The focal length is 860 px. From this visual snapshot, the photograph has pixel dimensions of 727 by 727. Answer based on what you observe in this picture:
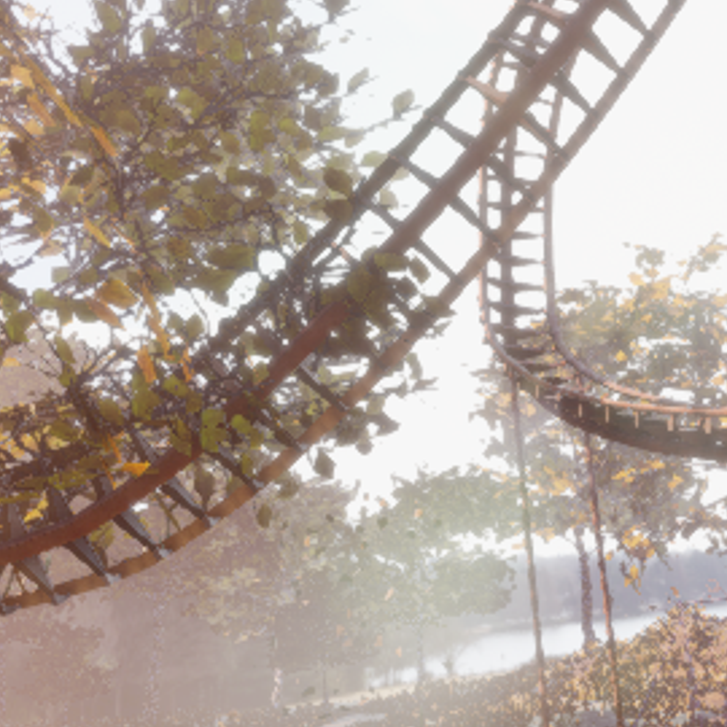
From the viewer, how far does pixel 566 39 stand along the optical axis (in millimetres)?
13359

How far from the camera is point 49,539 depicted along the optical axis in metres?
14.5

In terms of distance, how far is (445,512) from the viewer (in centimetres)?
7627

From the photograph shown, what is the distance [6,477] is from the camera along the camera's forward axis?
15.4 m

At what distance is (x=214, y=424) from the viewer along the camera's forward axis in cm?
1328

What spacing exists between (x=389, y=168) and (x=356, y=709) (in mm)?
52874

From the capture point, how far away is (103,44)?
17079 millimetres

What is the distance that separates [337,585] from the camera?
201 ft

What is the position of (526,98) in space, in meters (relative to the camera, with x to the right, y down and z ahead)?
(2.63, -4.16, 13.31)

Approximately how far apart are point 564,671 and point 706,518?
590 inches

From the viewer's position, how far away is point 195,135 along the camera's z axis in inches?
515

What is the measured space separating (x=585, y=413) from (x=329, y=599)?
41.3 m

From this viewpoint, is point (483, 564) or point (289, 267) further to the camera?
point (483, 564)

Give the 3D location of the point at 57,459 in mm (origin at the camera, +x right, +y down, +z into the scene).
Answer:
(-4659, 1550, 15413)

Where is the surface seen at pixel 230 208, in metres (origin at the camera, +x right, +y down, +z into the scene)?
(-2.16, -2.77, 16.41)

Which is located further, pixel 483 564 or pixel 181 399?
pixel 483 564

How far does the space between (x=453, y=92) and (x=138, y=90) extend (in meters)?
6.06

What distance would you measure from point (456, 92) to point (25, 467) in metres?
9.31

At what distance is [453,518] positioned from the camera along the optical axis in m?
77.5

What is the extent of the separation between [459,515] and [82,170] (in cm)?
6821
